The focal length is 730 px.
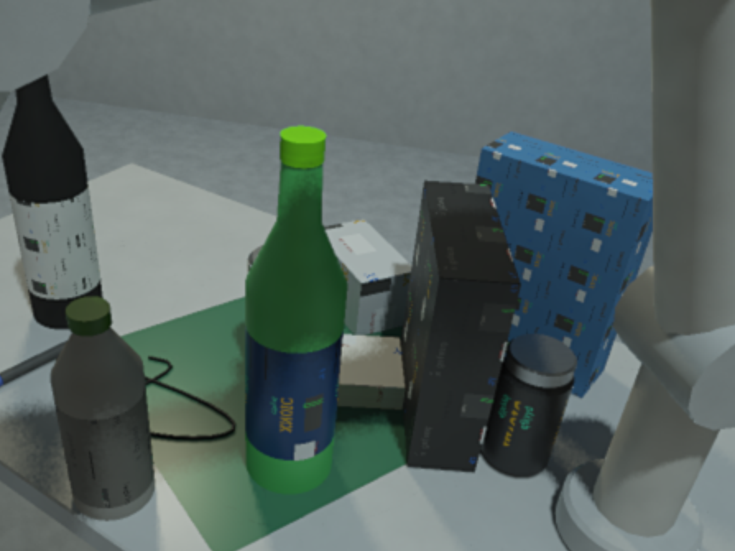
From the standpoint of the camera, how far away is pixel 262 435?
57.8cm

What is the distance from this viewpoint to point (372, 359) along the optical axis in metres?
0.725

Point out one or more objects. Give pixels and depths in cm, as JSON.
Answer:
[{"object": "box", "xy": [372, 372], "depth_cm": 70.8}, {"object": "bottle", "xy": [293, 329], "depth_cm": 51.5}]

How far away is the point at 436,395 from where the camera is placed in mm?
601

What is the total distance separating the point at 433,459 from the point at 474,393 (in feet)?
0.266

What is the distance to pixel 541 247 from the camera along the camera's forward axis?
0.707 metres

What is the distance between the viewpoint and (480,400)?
603 mm

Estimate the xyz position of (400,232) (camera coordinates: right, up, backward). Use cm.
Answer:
(11.9, 15.6, -269.7)

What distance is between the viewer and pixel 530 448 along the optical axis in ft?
2.053

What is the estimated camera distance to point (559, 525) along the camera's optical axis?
23.50 inches

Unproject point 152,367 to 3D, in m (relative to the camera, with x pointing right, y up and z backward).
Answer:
(-0.217, -0.093, -0.724)

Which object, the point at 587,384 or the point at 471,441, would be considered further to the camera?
the point at 587,384

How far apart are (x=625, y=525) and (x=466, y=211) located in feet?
0.907

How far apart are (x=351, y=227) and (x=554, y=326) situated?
0.261 meters

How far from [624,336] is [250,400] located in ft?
0.918

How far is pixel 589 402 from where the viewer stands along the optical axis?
74.6 centimetres
